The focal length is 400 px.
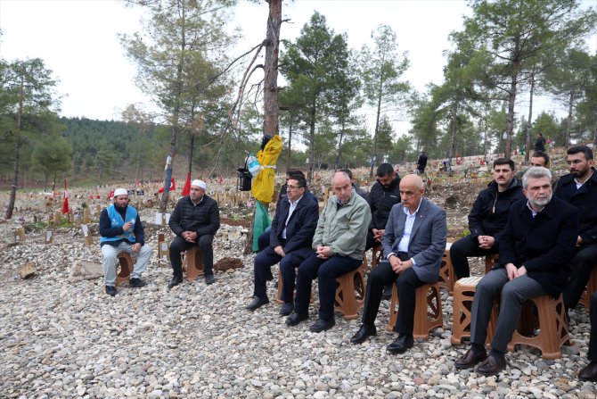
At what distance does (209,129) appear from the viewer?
14.4 metres

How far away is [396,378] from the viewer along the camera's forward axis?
3.07 meters

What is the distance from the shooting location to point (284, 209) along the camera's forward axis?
495 centimetres

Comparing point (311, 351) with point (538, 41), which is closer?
point (311, 351)

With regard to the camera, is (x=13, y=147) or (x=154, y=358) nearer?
(x=154, y=358)

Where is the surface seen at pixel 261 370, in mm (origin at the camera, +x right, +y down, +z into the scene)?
(-317, 1468, 3443)

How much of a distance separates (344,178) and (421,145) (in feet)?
147

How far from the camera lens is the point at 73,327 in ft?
16.2

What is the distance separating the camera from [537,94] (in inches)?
854

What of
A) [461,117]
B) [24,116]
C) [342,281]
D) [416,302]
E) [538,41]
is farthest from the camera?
[461,117]

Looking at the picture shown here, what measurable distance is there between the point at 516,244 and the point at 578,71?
70.0 ft

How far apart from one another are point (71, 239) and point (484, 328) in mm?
10904

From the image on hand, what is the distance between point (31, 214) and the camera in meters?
18.6

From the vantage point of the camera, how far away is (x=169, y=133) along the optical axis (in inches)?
747

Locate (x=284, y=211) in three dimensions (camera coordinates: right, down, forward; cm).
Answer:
(-17, 15, 494)

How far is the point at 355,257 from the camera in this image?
416 cm

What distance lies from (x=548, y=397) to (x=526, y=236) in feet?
3.92

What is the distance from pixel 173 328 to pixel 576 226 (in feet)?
13.5

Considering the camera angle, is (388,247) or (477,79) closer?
(388,247)

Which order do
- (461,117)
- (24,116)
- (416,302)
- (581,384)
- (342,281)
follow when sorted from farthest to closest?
(461,117) → (24,116) → (342,281) → (416,302) → (581,384)

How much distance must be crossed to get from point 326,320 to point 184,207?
302 cm

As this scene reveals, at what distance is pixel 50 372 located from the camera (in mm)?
3877

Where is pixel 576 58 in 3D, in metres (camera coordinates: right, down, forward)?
(12.16, -6.15, 17.53)
